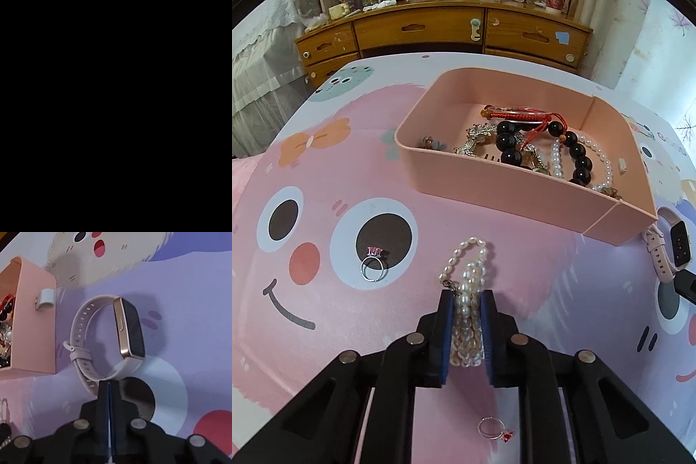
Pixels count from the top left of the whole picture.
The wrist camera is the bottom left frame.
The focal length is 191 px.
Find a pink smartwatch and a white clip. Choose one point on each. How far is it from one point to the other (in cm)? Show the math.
Pink smartwatch: at (107, 336), depth ~ 15.4 cm
White clip: at (45, 300), depth ~ 16.2 cm
Difference in the image plane ~ 6.4 cm
Depth difference = 16.2 - 15.4 = 0.8 cm
Distance = sqrt(difference in the image plane**2 + depth difference**2) = sqrt(6.4**2 + 0.8**2) = 6.4 cm
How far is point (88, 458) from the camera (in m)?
0.064
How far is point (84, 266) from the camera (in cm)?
19.0
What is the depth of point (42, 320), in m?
0.176
